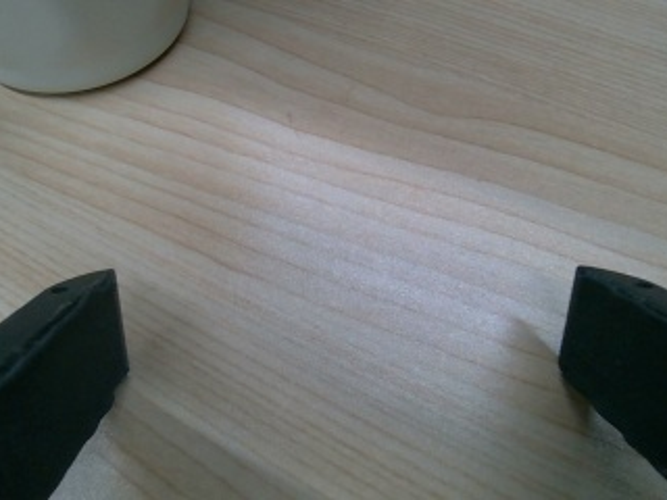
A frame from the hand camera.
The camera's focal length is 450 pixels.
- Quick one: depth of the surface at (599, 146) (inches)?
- Depth: 5.0 inches.
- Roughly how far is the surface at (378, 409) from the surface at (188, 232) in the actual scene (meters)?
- ~0.059 meters
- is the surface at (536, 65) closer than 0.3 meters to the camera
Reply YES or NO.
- YES
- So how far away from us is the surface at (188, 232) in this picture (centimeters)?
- Around 10.7 centimeters.
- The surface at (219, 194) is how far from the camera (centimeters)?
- About 11.2 centimeters from the camera.
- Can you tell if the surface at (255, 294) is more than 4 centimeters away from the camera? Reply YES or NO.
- YES
